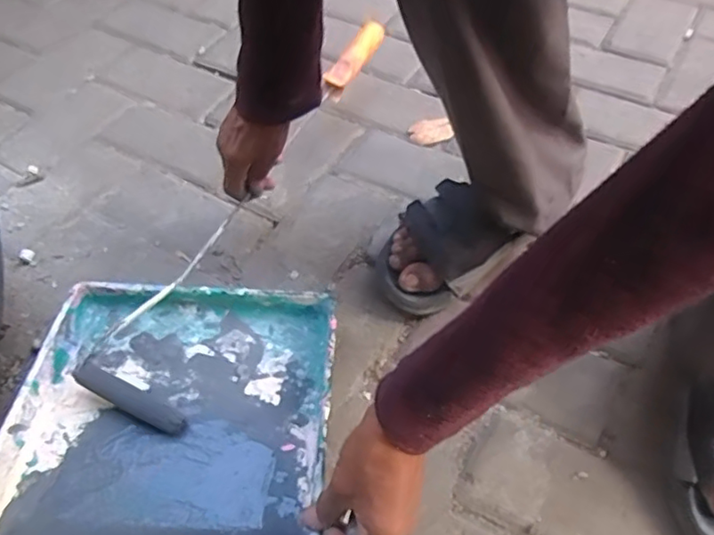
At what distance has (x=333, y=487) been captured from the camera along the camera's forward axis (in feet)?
1.373

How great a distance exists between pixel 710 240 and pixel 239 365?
441mm

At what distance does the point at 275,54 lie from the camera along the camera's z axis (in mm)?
563

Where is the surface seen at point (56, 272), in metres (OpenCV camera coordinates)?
(-0.353, 0.007, 0.698)

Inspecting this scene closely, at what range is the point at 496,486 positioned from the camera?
54.5cm

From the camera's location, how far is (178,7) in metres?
1.115

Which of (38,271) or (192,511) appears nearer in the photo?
(192,511)

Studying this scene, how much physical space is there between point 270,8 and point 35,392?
402mm

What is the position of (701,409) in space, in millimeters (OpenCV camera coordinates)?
(301, 125, 537)

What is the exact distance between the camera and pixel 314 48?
1.926ft

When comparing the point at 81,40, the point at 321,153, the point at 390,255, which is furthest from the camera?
the point at 81,40

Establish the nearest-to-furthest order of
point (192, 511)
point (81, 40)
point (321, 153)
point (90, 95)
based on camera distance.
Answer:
point (192, 511), point (321, 153), point (90, 95), point (81, 40)

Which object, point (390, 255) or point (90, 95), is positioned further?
point (90, 95)

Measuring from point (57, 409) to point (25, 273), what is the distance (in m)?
0.214

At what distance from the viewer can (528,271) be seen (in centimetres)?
35.1

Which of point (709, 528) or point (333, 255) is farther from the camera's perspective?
point (333, 255)

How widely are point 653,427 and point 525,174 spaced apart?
266mm

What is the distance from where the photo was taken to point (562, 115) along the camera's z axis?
57.7 centimetres

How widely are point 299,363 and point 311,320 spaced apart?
0.053 meters

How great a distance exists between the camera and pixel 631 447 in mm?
566

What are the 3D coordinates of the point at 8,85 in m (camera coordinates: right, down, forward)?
(-0.529, -0.274, 0.916)

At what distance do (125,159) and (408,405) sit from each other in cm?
62.5

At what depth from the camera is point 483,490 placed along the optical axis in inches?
21.38
